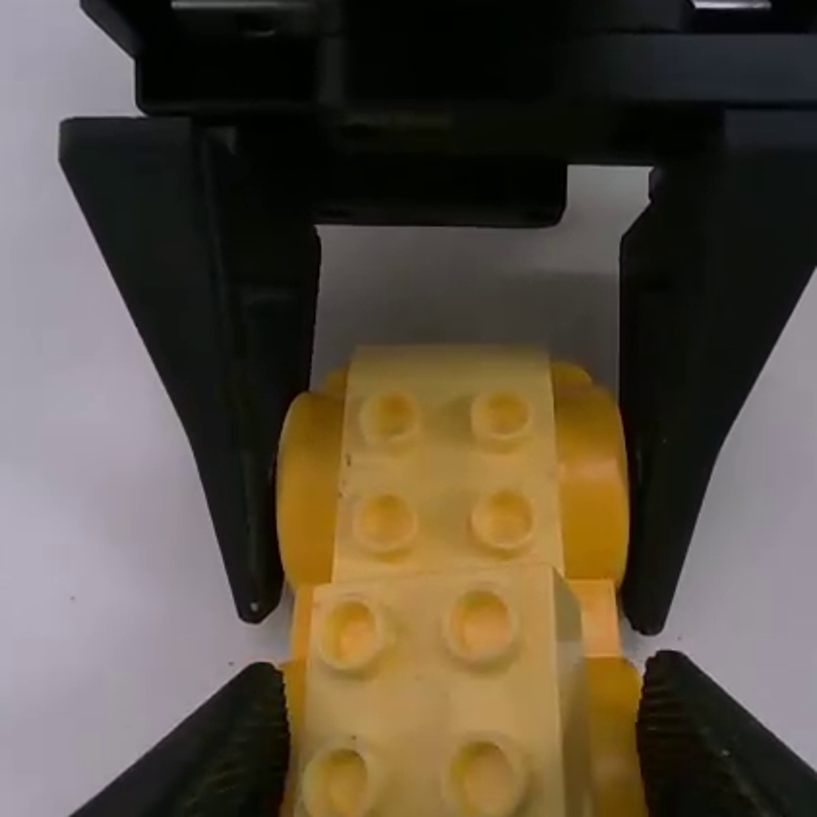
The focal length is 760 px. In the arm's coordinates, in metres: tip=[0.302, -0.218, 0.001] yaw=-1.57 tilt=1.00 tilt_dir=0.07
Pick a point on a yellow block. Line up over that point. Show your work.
Yellow block: at (442, 738)
Going straight down, the gripper lands at: (465, 701)
Offset right in the picture ≈ -0.003 m
Offset up in the picture ≈ -0.005 m
Picture right, in the arm's axes = (cos(yaw), sin(yaw)) = (cos(-1.57), sin(-1.57)) = (0.001, -1.000)
Picture up, in the arm's axes = (-sin(yaw), cos(yaw)) = (1.000, 0.001)
Move = offset right × picture right + offset up × picture up = -0.003 × (0.001, -1.000) + (-0.005) × (1.000, 0.001) = (-0.005, 0.003) m
New position = tip + move = (0.302, -0.218) + (-0.005, 0.003) = (0.297, -0.215) m
Distance to move = √((-0.005)² + 0.003²) = 0.006 m
Already lined up (within 0.02 m)? 0.006 < 0.02, so yes
